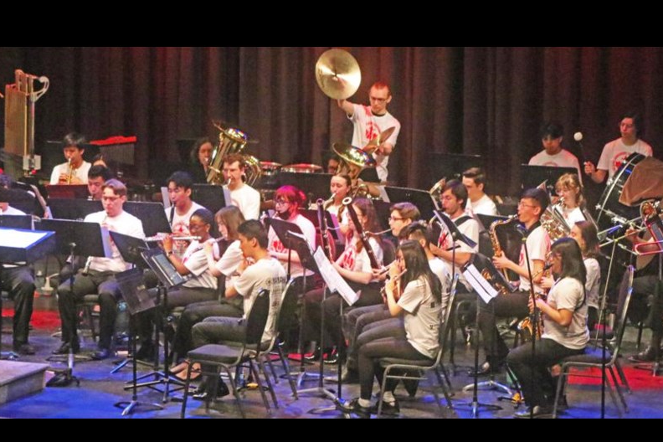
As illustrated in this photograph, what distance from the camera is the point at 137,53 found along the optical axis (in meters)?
29.5

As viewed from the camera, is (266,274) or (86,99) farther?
(86,99)

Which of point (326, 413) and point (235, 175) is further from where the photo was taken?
point (235, 175)

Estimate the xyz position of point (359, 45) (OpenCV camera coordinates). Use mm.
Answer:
(329, -2059, 25360)

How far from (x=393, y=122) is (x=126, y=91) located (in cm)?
734

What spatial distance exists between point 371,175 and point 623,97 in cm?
340

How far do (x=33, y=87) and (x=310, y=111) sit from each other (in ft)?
16.2

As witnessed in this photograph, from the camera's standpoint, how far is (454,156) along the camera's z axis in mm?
20516

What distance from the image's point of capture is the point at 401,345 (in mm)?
14306

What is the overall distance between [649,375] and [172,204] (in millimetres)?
4411

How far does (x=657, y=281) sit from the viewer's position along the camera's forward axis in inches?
700

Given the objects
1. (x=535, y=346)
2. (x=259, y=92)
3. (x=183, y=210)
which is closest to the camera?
(x=535, y=346)

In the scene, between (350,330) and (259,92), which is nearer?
(350,330)

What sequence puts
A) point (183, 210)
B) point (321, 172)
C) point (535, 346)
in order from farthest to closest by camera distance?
point (321, 172) > point (183, 210) > point (535, 346)

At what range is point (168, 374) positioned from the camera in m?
16.0

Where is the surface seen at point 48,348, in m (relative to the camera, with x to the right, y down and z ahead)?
(-2.45, 1.11, 18.66)

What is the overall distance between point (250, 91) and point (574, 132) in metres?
5.76

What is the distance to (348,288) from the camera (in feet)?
46.7

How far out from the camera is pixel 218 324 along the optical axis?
15.1 meters

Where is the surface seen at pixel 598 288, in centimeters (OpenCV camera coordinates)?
(197, 50, 1595)

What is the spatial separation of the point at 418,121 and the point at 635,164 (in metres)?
5.95

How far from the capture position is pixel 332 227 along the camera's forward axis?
59.6 ft

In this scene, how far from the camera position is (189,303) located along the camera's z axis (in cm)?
1694
